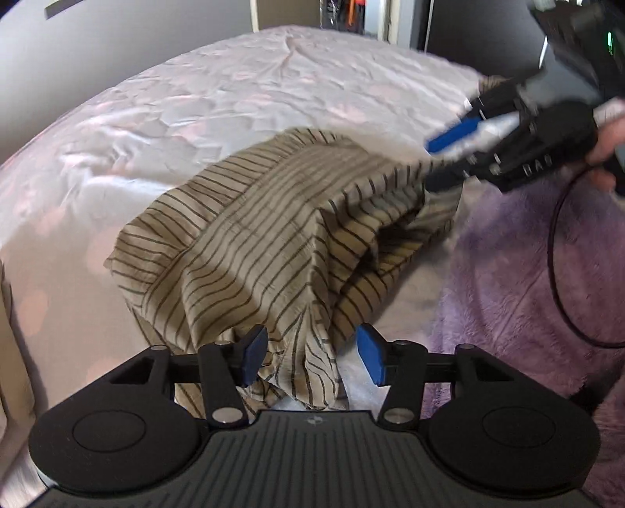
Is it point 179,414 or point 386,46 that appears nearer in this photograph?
point 179,414

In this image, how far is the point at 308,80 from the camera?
0.54m

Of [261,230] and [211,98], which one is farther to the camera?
[211,98]

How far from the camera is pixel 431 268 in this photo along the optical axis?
0.915ft

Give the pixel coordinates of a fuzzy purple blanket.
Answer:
(527, 281)

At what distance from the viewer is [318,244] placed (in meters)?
0.22

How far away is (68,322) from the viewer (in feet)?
0.78

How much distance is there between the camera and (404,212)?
251mm

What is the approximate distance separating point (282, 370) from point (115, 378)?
0.13m

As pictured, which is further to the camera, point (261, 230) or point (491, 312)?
point (261, 230)

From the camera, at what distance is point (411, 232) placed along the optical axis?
0.26 m

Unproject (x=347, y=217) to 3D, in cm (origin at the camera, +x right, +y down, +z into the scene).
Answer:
(2.8, -3.7, 24.2)

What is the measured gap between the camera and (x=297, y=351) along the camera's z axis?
19.0 cm

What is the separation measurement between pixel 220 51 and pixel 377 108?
70.8 cm

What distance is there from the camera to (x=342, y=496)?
1.52 inches

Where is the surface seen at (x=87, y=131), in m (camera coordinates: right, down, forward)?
(-0.558, -0.320, 0.501)

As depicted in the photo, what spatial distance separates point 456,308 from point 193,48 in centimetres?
195.5

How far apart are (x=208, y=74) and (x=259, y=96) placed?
0.28 meters
